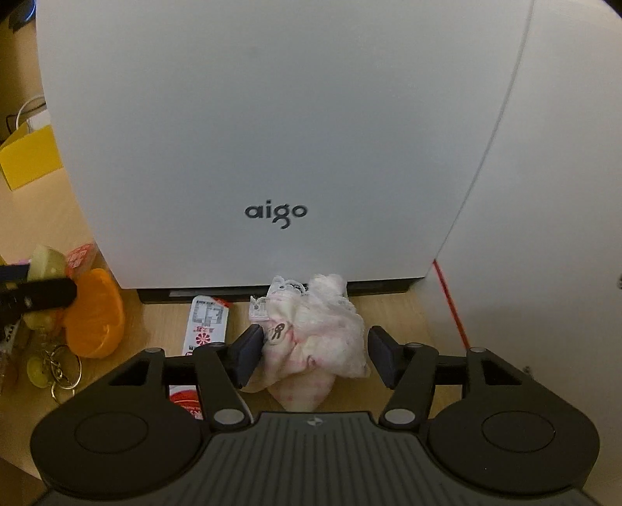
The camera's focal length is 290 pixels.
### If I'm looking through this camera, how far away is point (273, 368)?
Close to 5.1 inches.

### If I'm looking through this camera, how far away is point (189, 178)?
Close to 4.8 inches.

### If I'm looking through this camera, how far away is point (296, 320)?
Close to 5.5 inches.

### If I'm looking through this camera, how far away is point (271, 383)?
Close to 5.2 inches.

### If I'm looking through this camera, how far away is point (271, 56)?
Close to 3.4 inches.

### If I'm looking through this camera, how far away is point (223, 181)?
Close to 4.9 inches.

